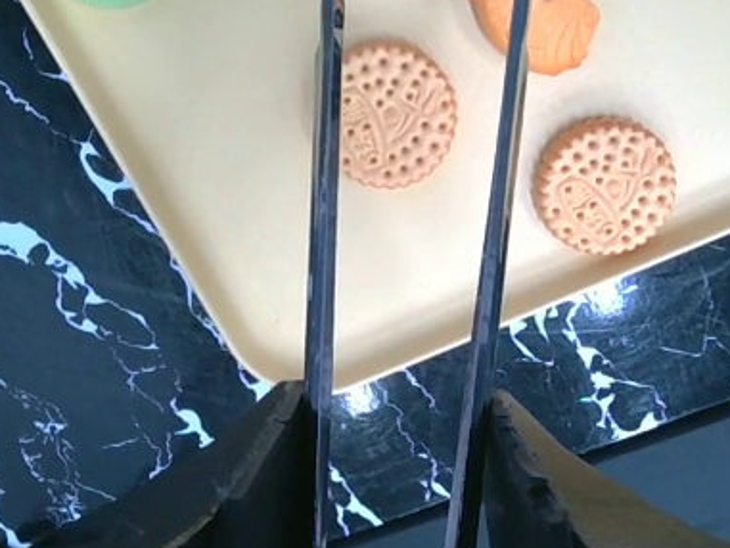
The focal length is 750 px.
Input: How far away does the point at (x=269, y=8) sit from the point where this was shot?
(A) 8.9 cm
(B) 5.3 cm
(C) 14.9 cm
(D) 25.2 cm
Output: (D) 25.2 cm
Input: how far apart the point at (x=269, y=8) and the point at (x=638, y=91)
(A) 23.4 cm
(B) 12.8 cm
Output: (B) 12.8 cm
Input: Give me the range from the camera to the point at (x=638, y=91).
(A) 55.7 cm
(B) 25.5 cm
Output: (B) 25.5 cm
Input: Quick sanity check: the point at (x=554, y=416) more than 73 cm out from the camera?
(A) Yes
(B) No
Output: (B) No
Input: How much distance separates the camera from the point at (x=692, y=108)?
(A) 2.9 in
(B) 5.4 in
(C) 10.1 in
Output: (C) 10.1 in
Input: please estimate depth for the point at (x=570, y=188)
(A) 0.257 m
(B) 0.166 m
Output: (A) 0.257 m
